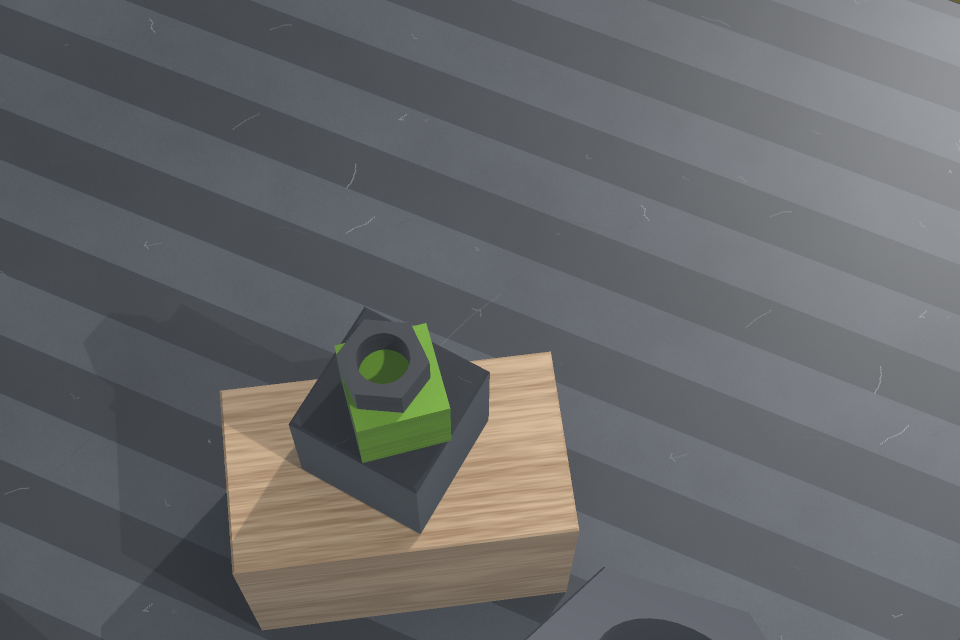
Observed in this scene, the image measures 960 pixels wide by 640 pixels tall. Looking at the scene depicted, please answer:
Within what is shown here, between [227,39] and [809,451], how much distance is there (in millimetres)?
251

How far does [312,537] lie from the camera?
17.33 inches

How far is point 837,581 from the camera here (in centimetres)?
50.6

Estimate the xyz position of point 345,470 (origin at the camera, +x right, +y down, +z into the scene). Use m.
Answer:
(-0.035, 0.039, 0.424)

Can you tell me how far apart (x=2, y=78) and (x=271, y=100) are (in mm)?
96

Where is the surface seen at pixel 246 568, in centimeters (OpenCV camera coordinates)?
(-6.3, 6.7, 43.7)

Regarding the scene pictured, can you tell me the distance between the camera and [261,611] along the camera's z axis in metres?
0.477

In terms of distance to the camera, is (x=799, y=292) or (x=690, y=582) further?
(x=799, y=292)

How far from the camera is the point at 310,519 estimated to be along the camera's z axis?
442mm

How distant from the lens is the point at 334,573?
449 millimetres

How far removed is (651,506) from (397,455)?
5.19 inches

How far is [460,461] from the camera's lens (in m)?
0.443

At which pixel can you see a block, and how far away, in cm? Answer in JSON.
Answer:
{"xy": [376, 557], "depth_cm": 44.0}

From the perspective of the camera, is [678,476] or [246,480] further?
[678,476]

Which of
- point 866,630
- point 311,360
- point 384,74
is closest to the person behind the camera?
point 866,630

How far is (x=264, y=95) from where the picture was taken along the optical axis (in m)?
0.575

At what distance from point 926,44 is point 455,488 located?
0.262 m

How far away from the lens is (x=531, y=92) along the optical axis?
0.576 m
